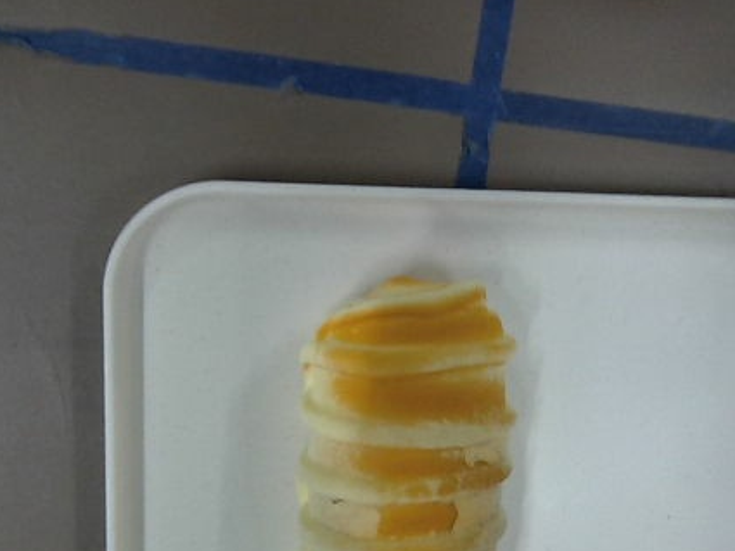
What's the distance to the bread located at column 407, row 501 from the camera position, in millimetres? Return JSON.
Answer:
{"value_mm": 226}
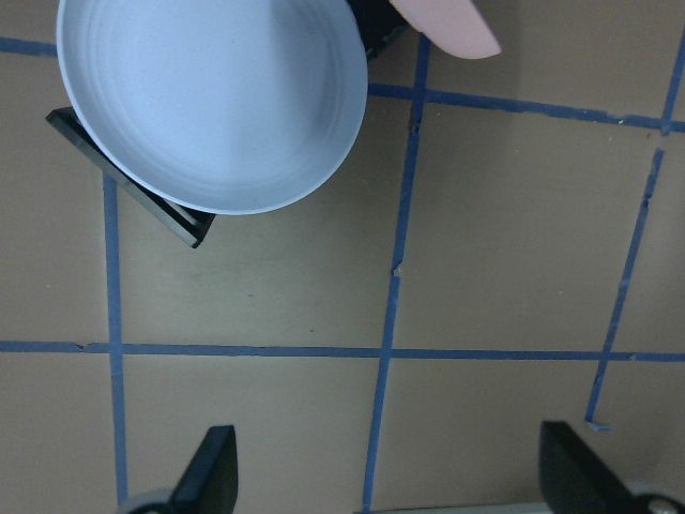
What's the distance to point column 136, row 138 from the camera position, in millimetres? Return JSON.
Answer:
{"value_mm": 346}
